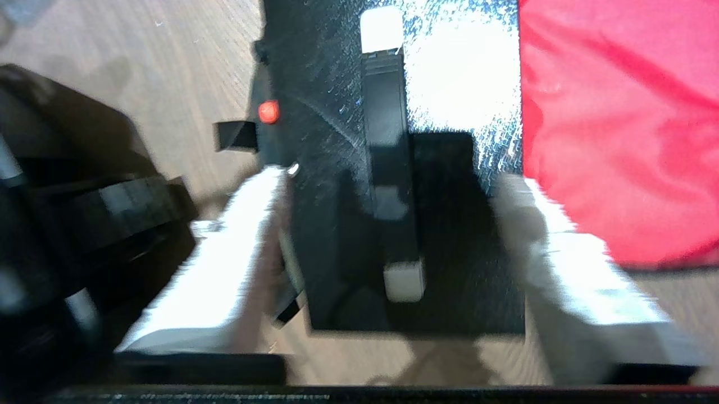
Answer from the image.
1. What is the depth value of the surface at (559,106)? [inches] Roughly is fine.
Depth: 12 inches.
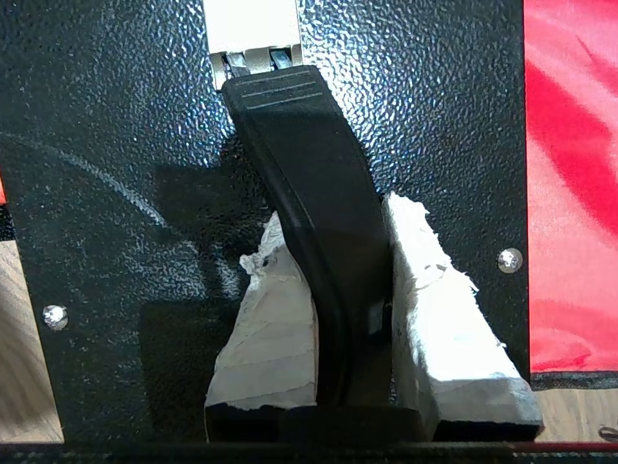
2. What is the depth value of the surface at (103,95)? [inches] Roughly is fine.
Depth: 5 inches.
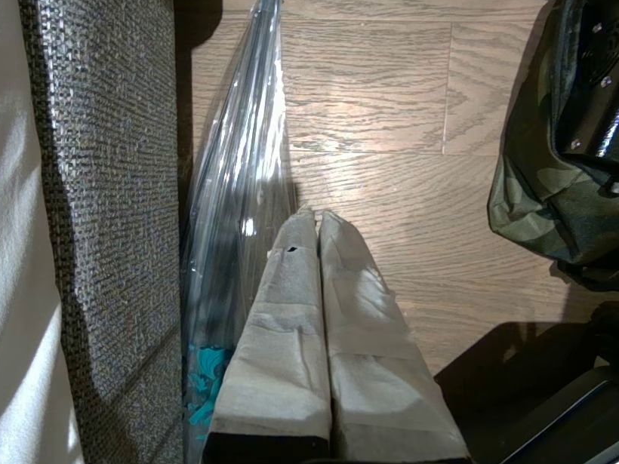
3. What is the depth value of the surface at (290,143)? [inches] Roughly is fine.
Depth: 21 inches.
